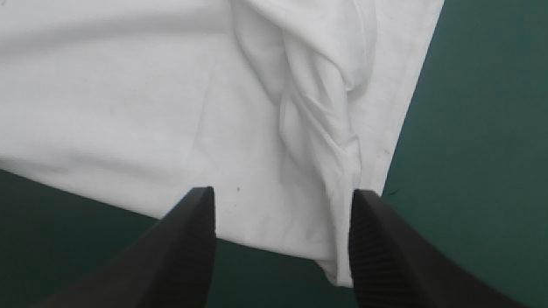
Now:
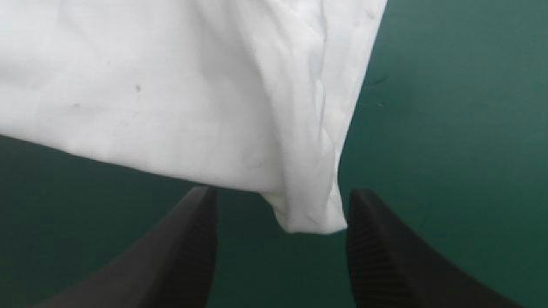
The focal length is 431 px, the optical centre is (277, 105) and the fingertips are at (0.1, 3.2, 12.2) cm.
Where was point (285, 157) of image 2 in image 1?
[338, 236]
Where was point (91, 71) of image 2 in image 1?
[213, 175]
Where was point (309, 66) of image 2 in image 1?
[352, 182]
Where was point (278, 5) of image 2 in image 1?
[337, 149]
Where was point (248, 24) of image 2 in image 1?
[318, 157]
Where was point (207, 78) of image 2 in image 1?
[283, 184]
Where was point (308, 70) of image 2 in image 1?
[352, 184]
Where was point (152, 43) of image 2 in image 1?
[251, 162]
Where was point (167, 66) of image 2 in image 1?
[261, 174]
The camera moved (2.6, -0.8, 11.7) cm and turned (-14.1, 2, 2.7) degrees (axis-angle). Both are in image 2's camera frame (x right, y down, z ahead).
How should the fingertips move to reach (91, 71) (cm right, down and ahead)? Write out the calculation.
Same point in image 1: (213, 175)
Lens distortion: small
Without the rotation = (213, 175) rotated by (14.1, -2, -2.7) degrees = (199, 72)
Parallax in x = 199 − 91 = 108 px
Pixels from centre = 199 − 277 = -78 px
Depth = (focal length × move right − pixels from centre × move ahead) / parallax = (431 × 2.6 − (-78) × 11.7) / 108 = (1120.6 − (-912.6)) / 108 = 2033.2 / 108 = 18.8 cm
Right of the camera = (x − centre x) × depth / focal length = (91 − 277) × 18.8 / 431 = -8.1 cm
Down from the camera = (y − centre y) × depth / focal length = (71 − 105) × 18.8 / 431 = -1.5 cm
Offset = (right, down, depth) − fingertips = (-8.1, -1.5, 18.8) − (0.1, 3.2, 12.2) = (-8.2, -4.7, 6.6) cm
Between the fingers? no
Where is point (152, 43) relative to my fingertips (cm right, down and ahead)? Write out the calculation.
Same point in image 1: (251, 162)
Lens distortion: small
Without the rotation = (251, 162) rotated by (14.1, -2, -2.7) degrees = (236, 57)
Parallax in x = 236 − 152 = 84 px
Pixels from centre = 236 − 277 = -41 px
Depth = (focal length × move right − pixels from centre × move ahead) / parallax = (431 × 2.6 − (-41) × 11.7) / 84 = (1120.6 − (-479.7)) / 84 = 1600.3 / 84 = 19.1 cm
Right of the camera = (x − centre x) × depth / focal length = (152 − 277) × 19.1 / 431 = -5.5 cm
Down from the camera = (y − centre y) × depth / focal length = (43 − 105) × 19.1 / 431 = -2.7 cm
Offset = (right, down, depth) − fingertips = (-5.5, -2.7, 19.1) − (0.1, 3.2, 12.2) = (-5.6, -5.9, 6.9) cm
Between the fingers? no
